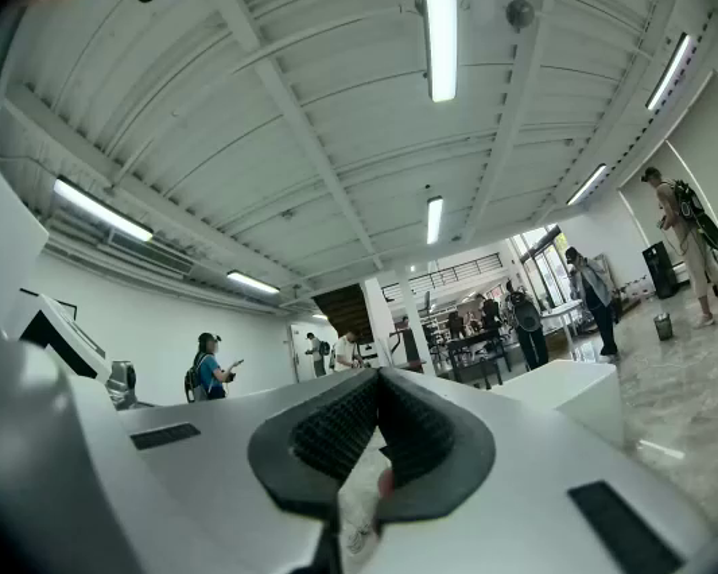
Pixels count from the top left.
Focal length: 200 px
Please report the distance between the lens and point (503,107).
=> Somewhere near 1258 millimeters.
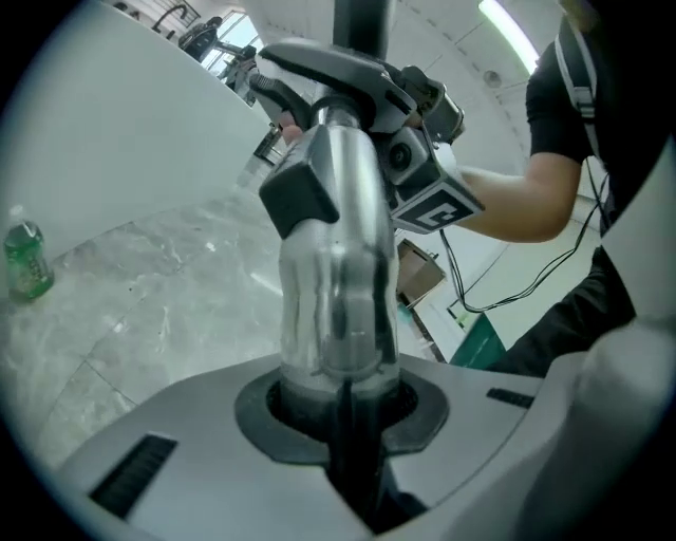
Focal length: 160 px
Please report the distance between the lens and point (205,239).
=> Somewhere near 576 millimeters.
